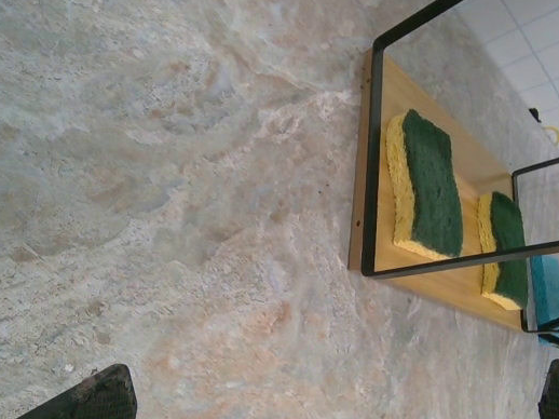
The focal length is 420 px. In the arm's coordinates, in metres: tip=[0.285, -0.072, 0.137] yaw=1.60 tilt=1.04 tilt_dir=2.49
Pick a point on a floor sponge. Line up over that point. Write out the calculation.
Floor sponge: at (427, 229)
Going straight down, the gripper lands at: (116, 370)
Offset right in the picture ≈ 0.202 m
Offset up in the picture ≈ 0.098 m
Picture right, in the arm's axes = (cos(yaw), sin(yaw)) = (cos(1.60), sin(1.60)) = (-0.029, 1.000)
Picture up, in the arm's axes = (-sin(yaw), cos(yaw)) = (-1.000, -0.029)
Move = offset right × picture right + offset up × picture up = 0.202 × (-0.029, 1.000) + 0.098 × (-1.000, -0.029) = (-0.104, 0.199) m
New position = tip + move = (0.285, -0.072) + (-0.104, 0.199) = (0.181, 0.127) m
Length of the move = √((-0.104)² + 0.199²) = 0.225 m
Already lined up (within 0.02 m)? 0.225 ≥ 0.02, so no
